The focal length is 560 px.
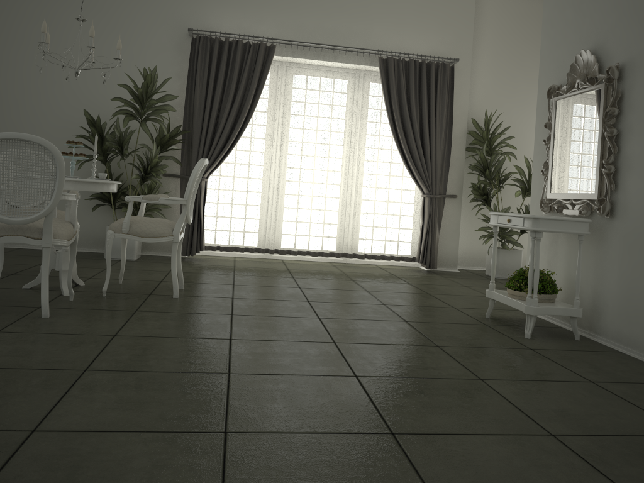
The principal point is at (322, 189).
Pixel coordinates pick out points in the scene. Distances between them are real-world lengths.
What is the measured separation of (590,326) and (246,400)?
8.74ft

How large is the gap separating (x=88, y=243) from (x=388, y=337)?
4371 mm

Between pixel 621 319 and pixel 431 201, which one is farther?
pixel 431 201

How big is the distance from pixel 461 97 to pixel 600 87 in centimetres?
341

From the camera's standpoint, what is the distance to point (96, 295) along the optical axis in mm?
4002

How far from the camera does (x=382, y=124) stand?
691cm

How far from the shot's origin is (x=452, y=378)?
2650mm

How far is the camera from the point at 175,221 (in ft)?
21.6

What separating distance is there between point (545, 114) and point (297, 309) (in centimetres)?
255

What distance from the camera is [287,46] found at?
6.79m

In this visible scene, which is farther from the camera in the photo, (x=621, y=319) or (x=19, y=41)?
(x=19, y=41)

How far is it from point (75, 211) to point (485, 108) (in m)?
5.57

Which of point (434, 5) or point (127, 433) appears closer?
point (127, 433)

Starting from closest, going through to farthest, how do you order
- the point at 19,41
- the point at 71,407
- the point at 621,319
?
the point at 71,407 < the point at 621,319 < the point at 19,41

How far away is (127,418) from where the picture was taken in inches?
76.4

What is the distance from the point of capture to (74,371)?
2.38 meters

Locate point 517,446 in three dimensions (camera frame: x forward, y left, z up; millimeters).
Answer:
(1938, -684, -900)

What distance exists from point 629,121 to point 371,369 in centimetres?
232

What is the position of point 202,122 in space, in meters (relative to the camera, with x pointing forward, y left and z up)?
(6.41, 1.38, 0.76)

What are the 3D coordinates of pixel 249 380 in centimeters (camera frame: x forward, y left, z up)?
(242, 31, -84)

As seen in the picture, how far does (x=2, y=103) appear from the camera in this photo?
6.30 meters

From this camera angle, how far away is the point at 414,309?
4.32 meters

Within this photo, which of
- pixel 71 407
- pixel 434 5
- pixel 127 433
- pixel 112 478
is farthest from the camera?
pixel 434 5
